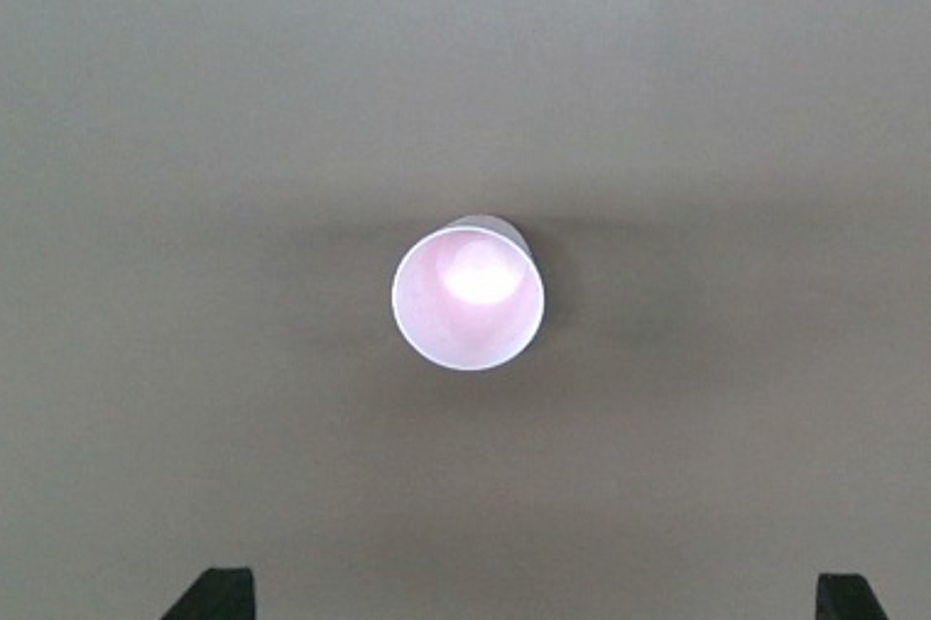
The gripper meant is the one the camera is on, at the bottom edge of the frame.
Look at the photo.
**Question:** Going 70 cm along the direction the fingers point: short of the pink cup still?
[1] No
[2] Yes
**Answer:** 1

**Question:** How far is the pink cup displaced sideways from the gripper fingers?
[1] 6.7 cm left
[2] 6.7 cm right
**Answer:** 1

